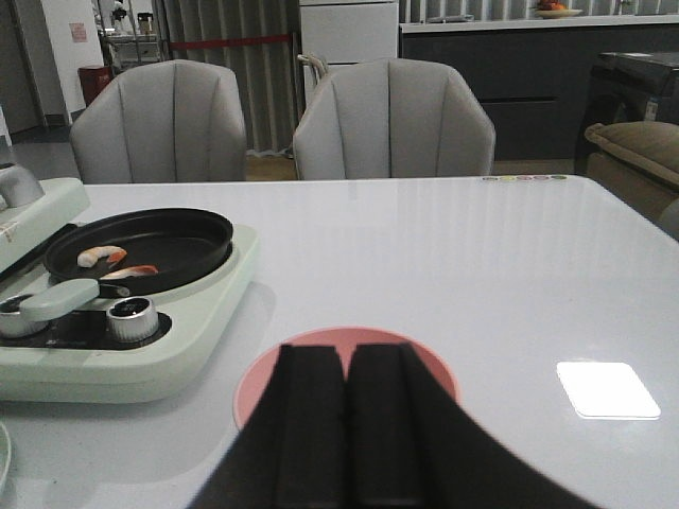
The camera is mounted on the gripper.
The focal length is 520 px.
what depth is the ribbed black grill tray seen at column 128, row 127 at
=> I can't find the ribbed black grill tray in this picture.
how far away is pixel column 476, row 197 from the camera in this shot
=> I'd estimate 81.3 centimetres.
